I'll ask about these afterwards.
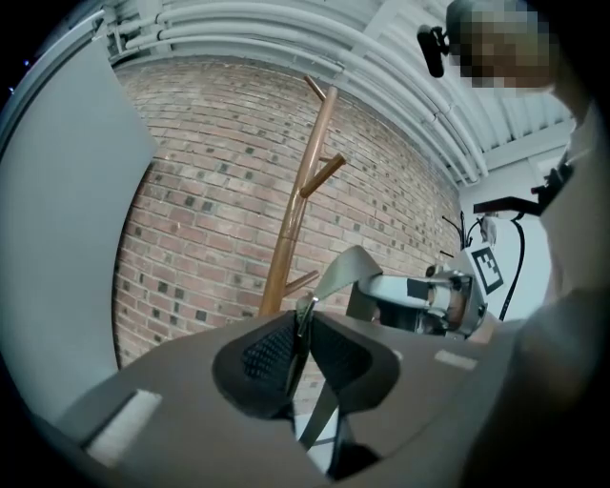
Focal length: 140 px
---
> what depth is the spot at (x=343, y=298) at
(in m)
0.63
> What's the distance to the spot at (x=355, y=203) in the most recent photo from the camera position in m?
0.69
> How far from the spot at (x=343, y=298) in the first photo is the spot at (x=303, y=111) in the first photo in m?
1.04
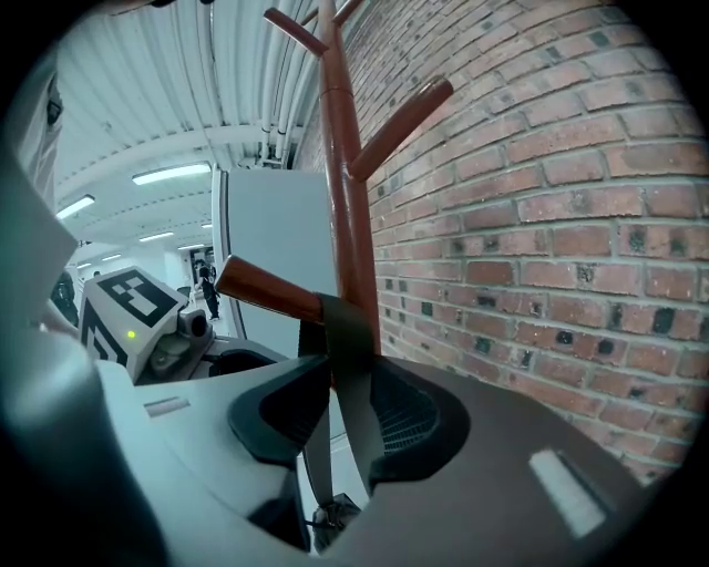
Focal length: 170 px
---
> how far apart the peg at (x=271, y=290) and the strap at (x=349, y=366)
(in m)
0.06
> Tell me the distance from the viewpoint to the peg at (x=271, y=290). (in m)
0.08
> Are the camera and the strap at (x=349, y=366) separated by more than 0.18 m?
No
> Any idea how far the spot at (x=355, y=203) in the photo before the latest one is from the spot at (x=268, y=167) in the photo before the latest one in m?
0.45
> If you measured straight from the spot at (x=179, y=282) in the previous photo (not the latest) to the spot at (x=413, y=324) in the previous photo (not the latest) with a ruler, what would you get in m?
0.67
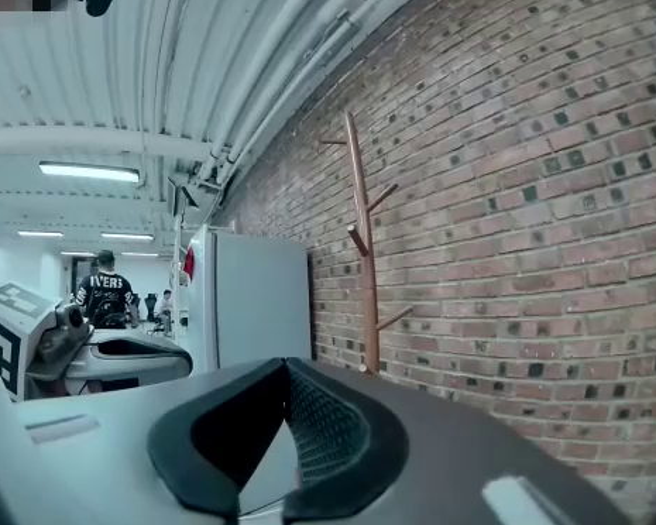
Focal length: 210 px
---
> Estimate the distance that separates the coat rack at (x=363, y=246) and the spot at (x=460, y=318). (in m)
0.43
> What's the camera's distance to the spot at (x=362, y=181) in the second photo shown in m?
0.12
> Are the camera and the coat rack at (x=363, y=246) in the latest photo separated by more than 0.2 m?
Yes
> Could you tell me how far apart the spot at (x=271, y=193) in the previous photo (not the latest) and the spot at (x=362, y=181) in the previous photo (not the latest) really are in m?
0.65
